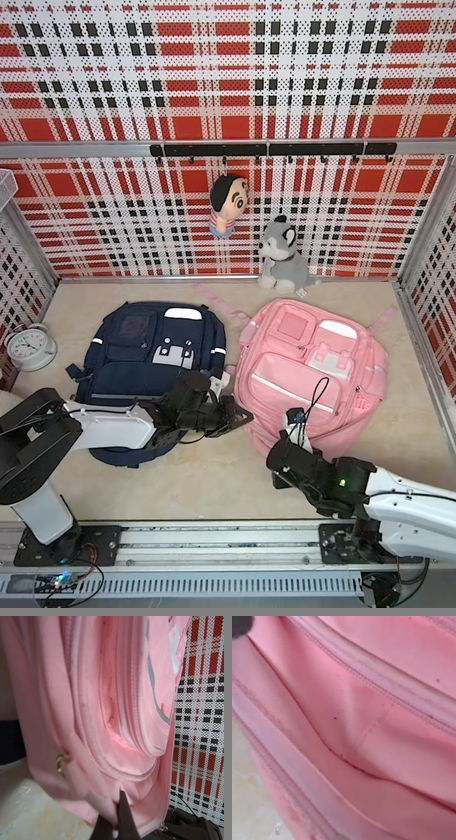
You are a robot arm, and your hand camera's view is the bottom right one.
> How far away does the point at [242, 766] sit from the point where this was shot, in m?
0.182
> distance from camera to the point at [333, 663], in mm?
116
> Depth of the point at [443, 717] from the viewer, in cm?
10.1
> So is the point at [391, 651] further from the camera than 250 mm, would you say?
no
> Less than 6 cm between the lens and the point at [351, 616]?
no
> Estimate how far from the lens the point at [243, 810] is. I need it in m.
0.177
